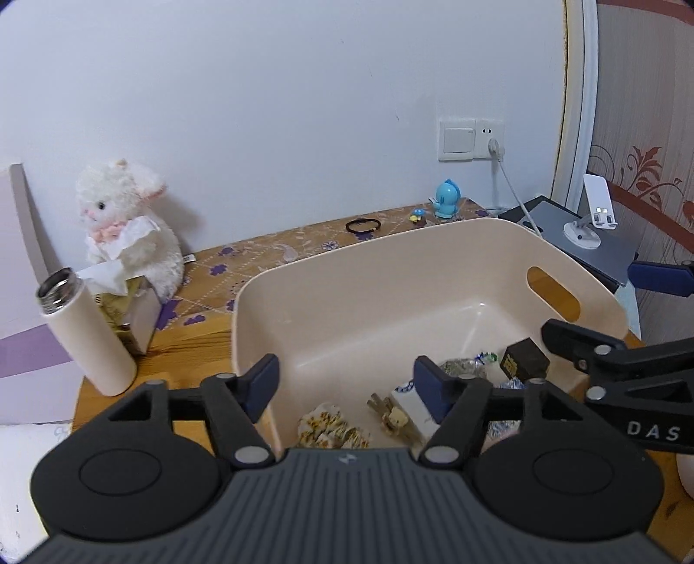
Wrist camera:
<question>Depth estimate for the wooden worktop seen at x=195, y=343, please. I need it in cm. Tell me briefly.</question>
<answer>About 36.9cm from the camera.</answer>
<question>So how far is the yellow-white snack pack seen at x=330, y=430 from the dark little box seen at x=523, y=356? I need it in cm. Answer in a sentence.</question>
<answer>I get 19.5cm.</answer>
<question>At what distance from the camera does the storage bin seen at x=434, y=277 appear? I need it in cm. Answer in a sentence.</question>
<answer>The storage bin seen at x=434, y=277 sits about 34.5cm away.</answer>
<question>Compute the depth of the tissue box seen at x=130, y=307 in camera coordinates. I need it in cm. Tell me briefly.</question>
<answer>Around 34.3cm.</answer>
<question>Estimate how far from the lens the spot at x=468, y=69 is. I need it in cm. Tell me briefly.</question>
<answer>About 49.2cm from the camera.</answer>
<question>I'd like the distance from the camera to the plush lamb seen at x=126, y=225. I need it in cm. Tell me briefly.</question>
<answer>Roughly 37.0cm.</answer>
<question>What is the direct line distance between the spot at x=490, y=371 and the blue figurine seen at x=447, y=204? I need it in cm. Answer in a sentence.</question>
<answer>It comes to 35.2cm.</answer>
